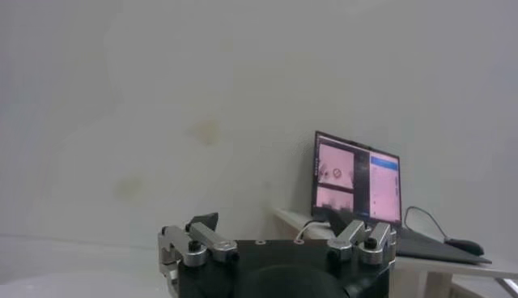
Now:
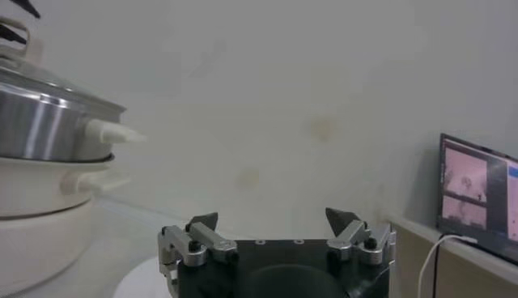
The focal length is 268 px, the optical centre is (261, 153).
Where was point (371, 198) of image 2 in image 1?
[257, 195]
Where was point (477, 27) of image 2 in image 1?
[341, 36]
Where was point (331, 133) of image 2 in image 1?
[214, 135]
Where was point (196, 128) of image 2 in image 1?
[62, 138]
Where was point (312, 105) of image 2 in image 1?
[193, 109]
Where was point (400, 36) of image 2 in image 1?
[275, 43]
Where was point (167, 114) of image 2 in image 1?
[24, 124]
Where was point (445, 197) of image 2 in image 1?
[319, 188]
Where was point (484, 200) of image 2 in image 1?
[351, 187]
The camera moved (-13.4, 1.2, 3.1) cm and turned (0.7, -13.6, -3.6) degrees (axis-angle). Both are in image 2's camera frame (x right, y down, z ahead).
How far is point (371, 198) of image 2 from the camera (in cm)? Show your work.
In image 1: (257, 195)
Lens distortion: small
With the camera's turn undone = (257, 195) rotated by (-0.7, 13.6, 3.6) degrees = (319, 201)
Parallax in x = 319 - 371 = -52 px
Pixels from centre = 319 - 261 = 58 px
Depth = (focal length · move right - pixels from centre · move ahead) / parallax = (268 · (-13.4) - 58 · 3.1) / (-52) = (-3591.2 - 179.8) / (-52) = -3771 / (-52) = 72.5 cm
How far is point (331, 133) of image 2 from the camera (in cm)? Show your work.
In image 1: (214, 135)
Lens distortion: small
With the camera's turn undone = (214, 135) rotated by (-0.7, 13.6, 3.6) degrees = (279, 138)
Parallax in x = 279 - 331 = -52 px
Pixels from centre = 279 - 261 = 18 px
Depth = (focal length · move right - pixels from centre · move ahead) / parallax = (268 · (-13.4) - 18 · 3.1) / (-52) = (-3591.2 - 55.8) / (-52) = -3647 / (-52) = 70.1 cm
